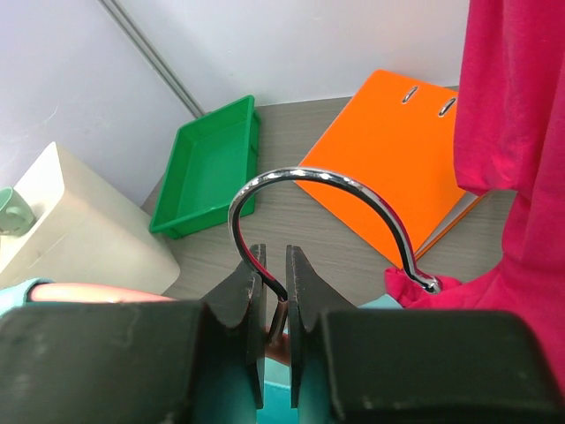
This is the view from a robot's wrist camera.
(1) I wonder if the spot at pixel <329, 198> is further away from the camera than the spot at pixel <183, 106>.
(A) Yes (B) No
Solution: B
(2) I wonder if the spot at pixel <36, 214> is further away from the camera than the spot at pixel <57, 82>.
(A) No (B) Yes
Solution: A
(3) What's the camera depth reading for the spot at pixel <329, 102>?
(A) 341 cm (B) 83 cm (C) 169 cm (D) 689 cm
Solution: B
(4) is the spot at pixel <126, 133> further away than 200 cm from cam
(A) Yes (B) No
Solution: B
